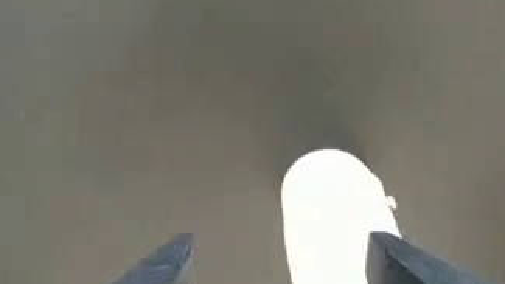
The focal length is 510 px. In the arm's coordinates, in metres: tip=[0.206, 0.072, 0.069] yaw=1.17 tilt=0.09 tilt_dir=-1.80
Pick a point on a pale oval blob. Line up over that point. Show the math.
Pale oval blob: at (336, 205)
Going straight down, the gripper lands at: (297, 152)
Offset right in the image ≈ 0.014 m
Offset up in the image ≈ -0.017 m
Image right, in the arm's axes = (cos(yaw), sin(yaw)) = (cos(1.17), sin(1.17)) = (0.390, 0.921)
Image up, in the arm's axes = (-sin(yaw), cos(yaw)) = (-0.921, 0.390)
Move = offset right × image right + offset up × image up = 0.014 × (0.390, 0.921) + (-0.017) × (-0.921, 0.390) = (0.021, 0.006) m
Target = tip + move = (0.206, 0.072) + (0.021, 0.006) = (0.227, 0.078) m
Distance to move = √(0.021² + 0.006²) = 0.022 m
Lined up before moving (within 0.02 m)? 0.022 ≥ 0.02, so no
